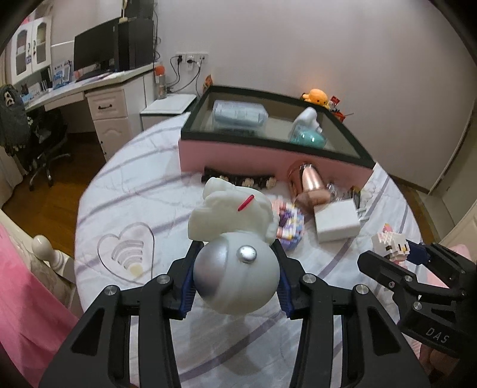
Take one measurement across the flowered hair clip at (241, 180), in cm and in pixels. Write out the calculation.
Physical size ~ 9.3 cm
Edge pixels: (201, 176), (275, 184)
Size in pixels = sqrt((275 - 201)**2 + (184 - 176)**2) = 74 px
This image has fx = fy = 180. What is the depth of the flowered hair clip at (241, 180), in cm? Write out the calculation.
Distance = focal length * physical size / size in pixels = 180 * 9.3 / 74 = 22.6 cm
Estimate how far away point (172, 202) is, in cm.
19.5
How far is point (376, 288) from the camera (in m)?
0.141
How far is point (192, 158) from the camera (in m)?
0.221
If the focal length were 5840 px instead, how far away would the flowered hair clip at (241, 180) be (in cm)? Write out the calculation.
Distance = focal length * physical size / size in pixels = 5840 * 9.3 / 74 = 733.9 cm
